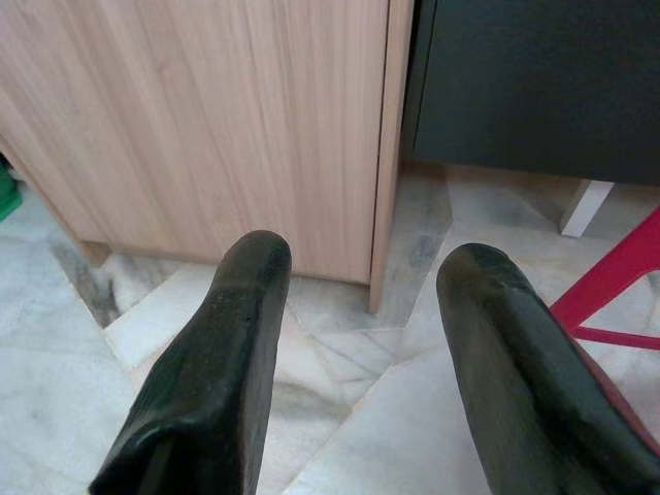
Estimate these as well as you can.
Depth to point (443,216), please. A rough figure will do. 90 centimetres
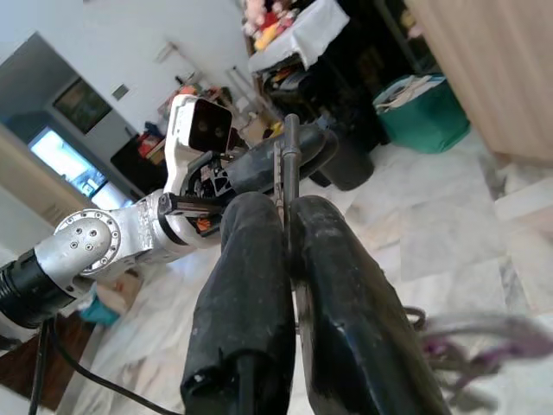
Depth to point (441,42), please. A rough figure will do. 96 centimetres
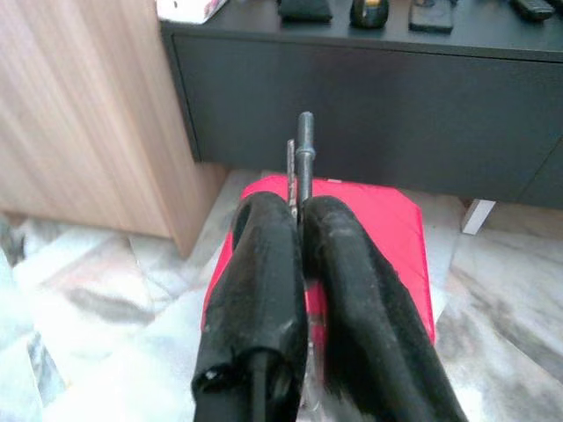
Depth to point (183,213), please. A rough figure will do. 89 centimetres
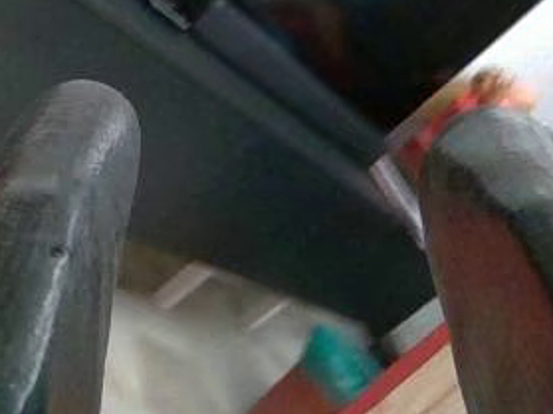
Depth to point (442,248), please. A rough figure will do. 10 centimetres
